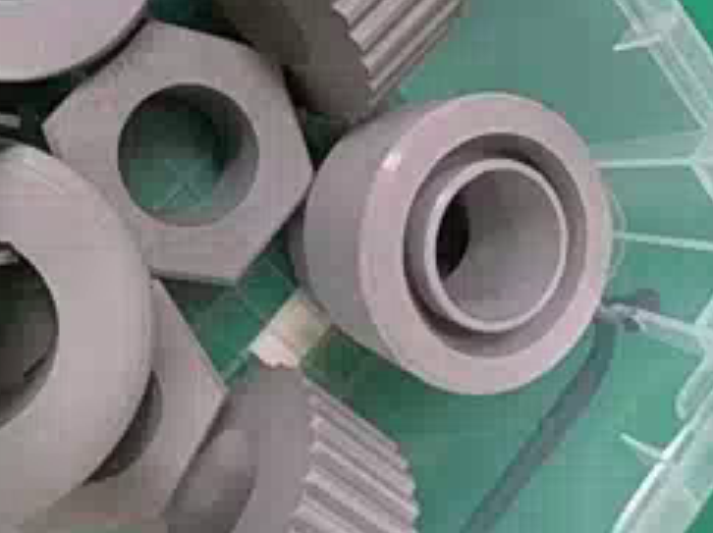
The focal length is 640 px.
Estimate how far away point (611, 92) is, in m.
0.209
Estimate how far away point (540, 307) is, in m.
0.219
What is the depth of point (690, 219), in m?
0.217
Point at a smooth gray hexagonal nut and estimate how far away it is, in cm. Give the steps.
Pixel: (204, 245)
Opposite edges: (115, 59), (276, 235)
Span in the image = sqrt((276 - 115)**2 + (235 - 59)**2) = 239 px
Real span ~ 8.3 cm
Distance = focal length * real span / span in the image = 640 * 8.3 / 239 = 22.2 cm
